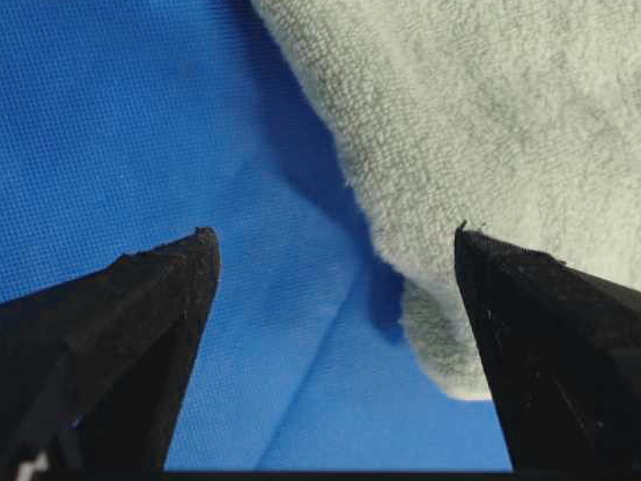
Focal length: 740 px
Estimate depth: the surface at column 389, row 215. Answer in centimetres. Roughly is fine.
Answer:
20 centimetres
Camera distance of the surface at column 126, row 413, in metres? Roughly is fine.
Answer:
0.13 metres
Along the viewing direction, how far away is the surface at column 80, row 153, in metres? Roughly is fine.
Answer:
0.20 metres
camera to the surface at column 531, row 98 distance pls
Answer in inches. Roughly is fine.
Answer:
9 inches
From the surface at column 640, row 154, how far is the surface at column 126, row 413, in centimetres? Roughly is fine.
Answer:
19 centimetres
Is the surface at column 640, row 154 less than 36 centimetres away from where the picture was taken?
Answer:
Yep
